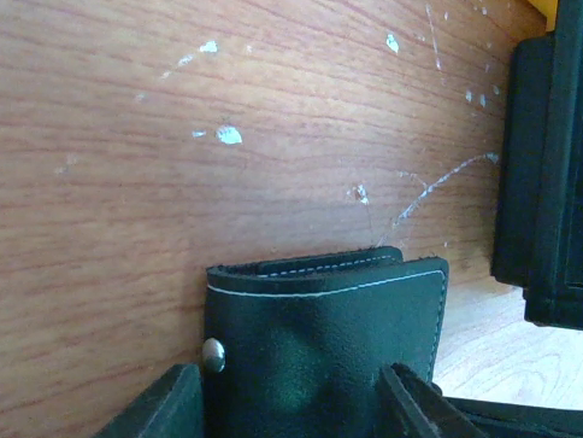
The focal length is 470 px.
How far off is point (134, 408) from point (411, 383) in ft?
0.15

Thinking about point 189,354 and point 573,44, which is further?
point 573,44

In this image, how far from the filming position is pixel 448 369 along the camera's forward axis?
156mm

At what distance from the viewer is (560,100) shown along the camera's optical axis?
158mm

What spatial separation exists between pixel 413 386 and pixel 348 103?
62mm

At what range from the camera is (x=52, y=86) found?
0.213ft

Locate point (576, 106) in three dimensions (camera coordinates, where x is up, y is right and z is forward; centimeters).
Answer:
(3.7, 9.3, 15.6)

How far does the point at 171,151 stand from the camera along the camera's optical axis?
0.08 m

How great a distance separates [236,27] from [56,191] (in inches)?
1.70

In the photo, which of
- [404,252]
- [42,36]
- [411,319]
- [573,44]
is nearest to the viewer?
[42,36]

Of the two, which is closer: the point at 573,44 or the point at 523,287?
the point at 573,44

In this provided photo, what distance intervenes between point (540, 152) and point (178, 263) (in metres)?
0.14

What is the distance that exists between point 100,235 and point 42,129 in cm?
1.7

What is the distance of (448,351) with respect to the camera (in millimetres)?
154

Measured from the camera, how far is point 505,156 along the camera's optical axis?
17.3 cm

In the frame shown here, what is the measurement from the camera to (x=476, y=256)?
16.1 centimetres

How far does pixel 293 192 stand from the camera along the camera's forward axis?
0.10 m

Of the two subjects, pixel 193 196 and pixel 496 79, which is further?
pixel 496 79

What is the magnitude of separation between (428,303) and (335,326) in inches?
1.40

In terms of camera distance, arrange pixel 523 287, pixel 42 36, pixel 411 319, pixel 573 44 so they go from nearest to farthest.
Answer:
1. pixel 42 36
2. pixel 411 319
3. pixel 573 44
4. pixel 523 287

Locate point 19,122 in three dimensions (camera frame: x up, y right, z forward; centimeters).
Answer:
(1.3, -3.7, 6.2)

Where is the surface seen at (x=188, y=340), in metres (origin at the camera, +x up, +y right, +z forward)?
(-0.022, -0.019, 0.085)

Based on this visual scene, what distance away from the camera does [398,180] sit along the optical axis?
0.12m
